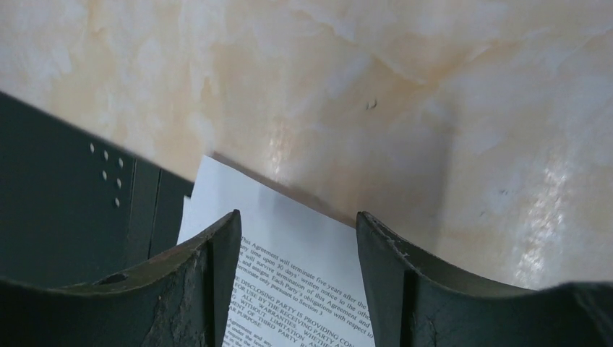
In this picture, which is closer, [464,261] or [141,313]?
[141,313]

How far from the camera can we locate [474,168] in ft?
0.422

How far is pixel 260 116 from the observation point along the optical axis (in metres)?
0.163

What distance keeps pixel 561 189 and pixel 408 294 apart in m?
0.086

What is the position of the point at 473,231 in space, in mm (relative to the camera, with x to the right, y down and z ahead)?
(72, 24, 133)

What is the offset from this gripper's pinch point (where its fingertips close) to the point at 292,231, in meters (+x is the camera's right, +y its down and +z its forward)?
(-0.004, 0.009, 0.018)

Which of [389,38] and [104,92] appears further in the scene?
[104,92]

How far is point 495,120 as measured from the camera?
0.123m

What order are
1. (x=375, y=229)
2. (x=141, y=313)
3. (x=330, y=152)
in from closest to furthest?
(x=141, y=313) → (x=375, y=229) → (x=330, y=152)

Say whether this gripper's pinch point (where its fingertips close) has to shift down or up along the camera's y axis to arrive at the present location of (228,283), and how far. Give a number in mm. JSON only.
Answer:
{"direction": "down", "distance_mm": 22}

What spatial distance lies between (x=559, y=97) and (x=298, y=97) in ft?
0.345

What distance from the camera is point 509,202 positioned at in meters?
0.126

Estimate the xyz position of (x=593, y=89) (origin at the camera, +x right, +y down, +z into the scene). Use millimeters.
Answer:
(102, -31, 110)

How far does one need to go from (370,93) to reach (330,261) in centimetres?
8.5

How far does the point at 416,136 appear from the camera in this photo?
0.444ft

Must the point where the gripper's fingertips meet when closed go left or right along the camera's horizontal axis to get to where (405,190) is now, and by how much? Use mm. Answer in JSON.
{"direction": "right", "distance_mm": 48}

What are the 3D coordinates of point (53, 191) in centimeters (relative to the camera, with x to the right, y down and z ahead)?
(-20.2, 1.3, 24.6)

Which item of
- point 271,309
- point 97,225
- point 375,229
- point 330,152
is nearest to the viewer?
point 375,229

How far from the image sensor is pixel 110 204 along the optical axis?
221 mm

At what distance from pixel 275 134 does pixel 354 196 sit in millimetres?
51

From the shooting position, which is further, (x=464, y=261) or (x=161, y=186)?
(x=161, y=186)

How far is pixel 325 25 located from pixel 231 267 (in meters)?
0.114

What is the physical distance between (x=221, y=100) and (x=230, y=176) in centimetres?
4.2

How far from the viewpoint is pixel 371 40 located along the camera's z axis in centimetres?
13.6

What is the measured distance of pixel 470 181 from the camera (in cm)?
13.0

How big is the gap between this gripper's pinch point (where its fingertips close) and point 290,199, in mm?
18

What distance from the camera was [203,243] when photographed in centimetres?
10.1
